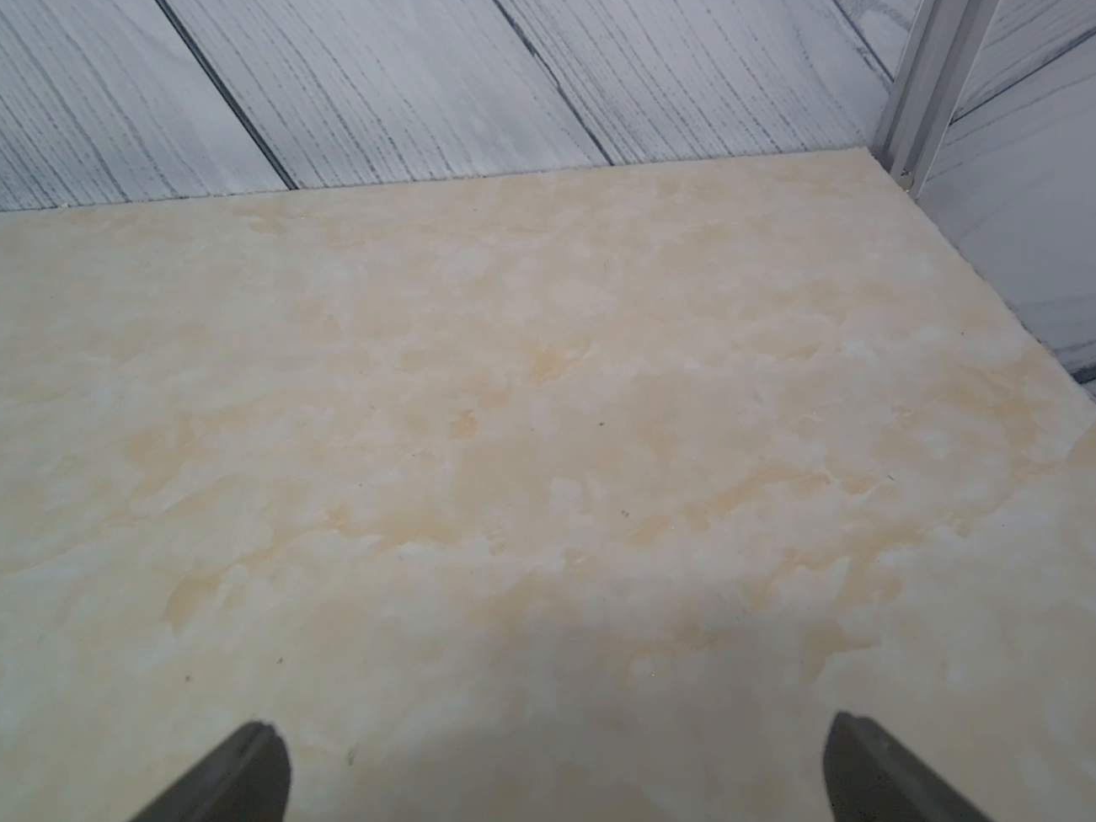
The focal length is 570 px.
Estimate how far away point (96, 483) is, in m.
0.226
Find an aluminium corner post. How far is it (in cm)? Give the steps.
Position in the image: (943, 17)
Endpoints: (921, 7), (985, 34)
Span in the image = sqrt((985 - 921)**2 + (34 - 7)**2) = 69 px
Physical span ~ 4.1 cm
Depth = focal length * physical span / span in the image = 570 * 4.1 / 69 = 33.9 cm
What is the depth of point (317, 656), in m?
0.179
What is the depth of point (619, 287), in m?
0.293
